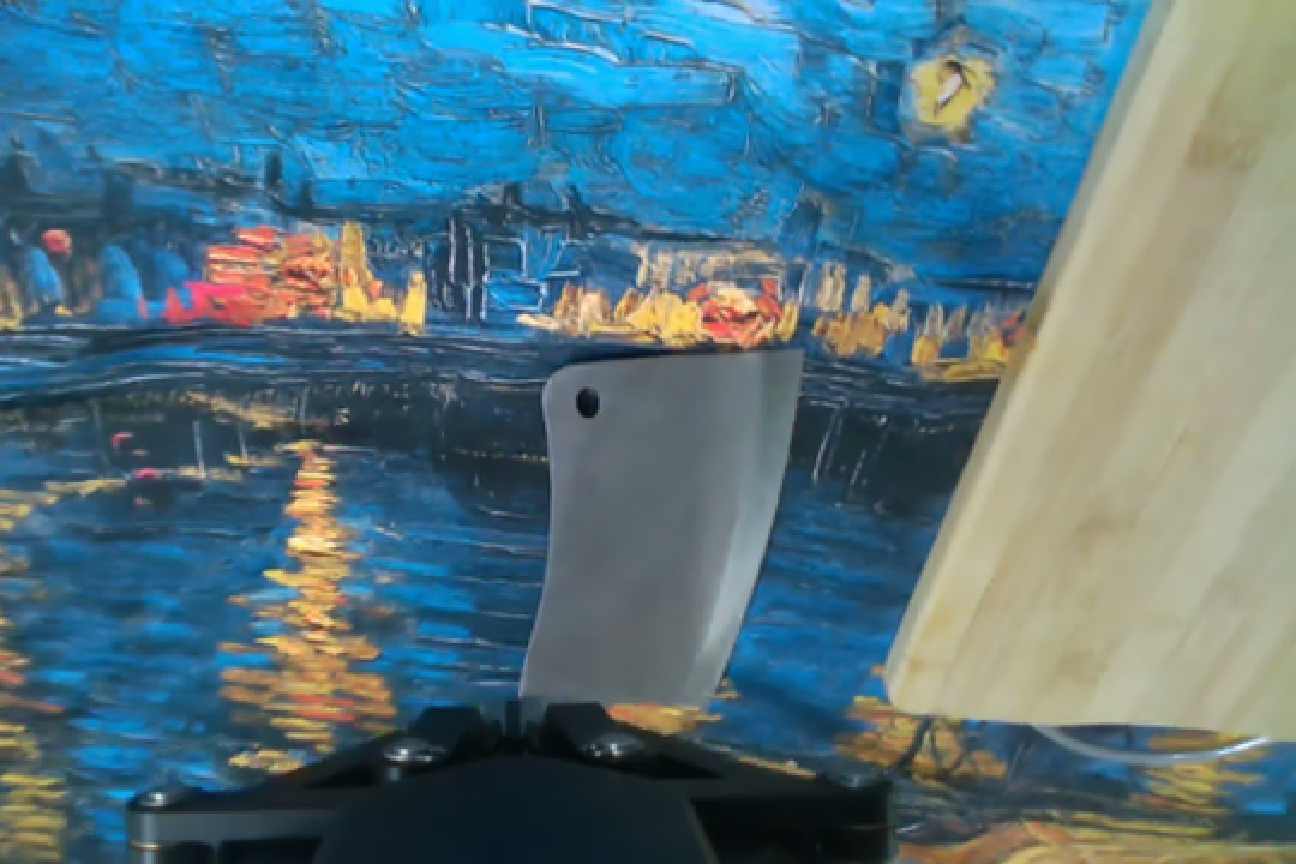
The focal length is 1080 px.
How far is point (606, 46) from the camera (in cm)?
29.8
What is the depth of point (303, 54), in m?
0.300
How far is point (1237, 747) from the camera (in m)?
0.475
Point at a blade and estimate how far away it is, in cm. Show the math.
Pixel: (668, 423)
Opposite edges: (553, 516), (769, 532)
Apparent size = √((769 − 553)² + (532 − 516)²) = 217 px
Physical size ≈ 8.1 cm
Distance from the camera = focal length × physical size ÷ apparent size = 1080 × 8.1 ÷ 217 = 40.3 cm
